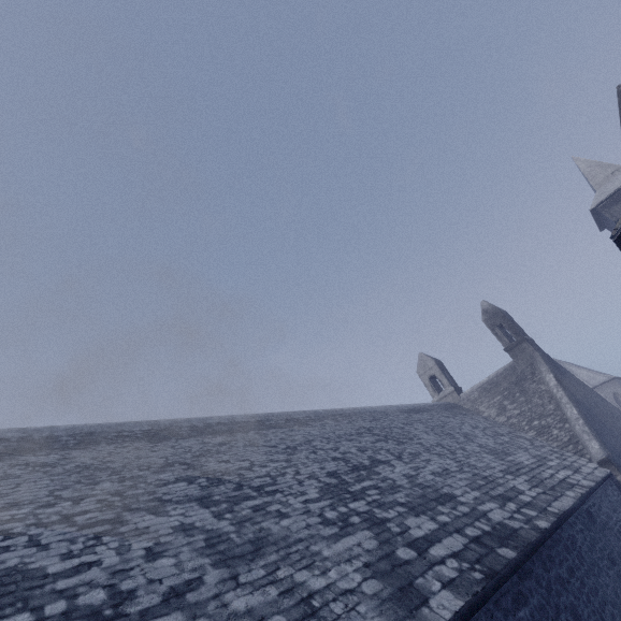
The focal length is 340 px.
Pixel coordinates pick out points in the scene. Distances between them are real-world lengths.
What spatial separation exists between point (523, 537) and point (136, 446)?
30.0 feet

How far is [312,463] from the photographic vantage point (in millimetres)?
9270

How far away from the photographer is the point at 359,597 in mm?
4550

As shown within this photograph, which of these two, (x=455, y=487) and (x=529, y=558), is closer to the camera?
(x=529, y=558)

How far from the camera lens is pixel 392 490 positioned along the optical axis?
8093mm

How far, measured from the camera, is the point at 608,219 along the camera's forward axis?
2338 centimetres

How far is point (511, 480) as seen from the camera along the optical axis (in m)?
9.95

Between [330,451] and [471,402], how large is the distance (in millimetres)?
15067

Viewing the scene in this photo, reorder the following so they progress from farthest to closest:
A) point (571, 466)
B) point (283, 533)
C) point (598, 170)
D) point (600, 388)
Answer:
point (600, 388) > point (598, 170) > point (571, 466) > point (283, 533)

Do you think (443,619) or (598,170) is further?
(598,170)

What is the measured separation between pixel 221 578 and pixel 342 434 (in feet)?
27.4

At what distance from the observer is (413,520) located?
268 inches

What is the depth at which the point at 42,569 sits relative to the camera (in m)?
4.26

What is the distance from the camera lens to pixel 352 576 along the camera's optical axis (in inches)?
195

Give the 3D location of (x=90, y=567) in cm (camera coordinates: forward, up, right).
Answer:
(442, -336, -287)

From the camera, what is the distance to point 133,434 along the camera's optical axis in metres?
9.71

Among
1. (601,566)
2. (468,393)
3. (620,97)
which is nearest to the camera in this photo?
(601,566)

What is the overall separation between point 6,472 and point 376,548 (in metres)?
7.22

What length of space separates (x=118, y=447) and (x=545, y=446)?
16216 mm

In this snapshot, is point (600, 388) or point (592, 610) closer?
point (592, 610)

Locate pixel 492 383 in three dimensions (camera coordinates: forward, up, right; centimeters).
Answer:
(2158, -451, 1122)

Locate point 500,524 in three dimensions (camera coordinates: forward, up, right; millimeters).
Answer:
(7194, -4421, 3890)

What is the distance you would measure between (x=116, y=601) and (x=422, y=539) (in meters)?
4.84
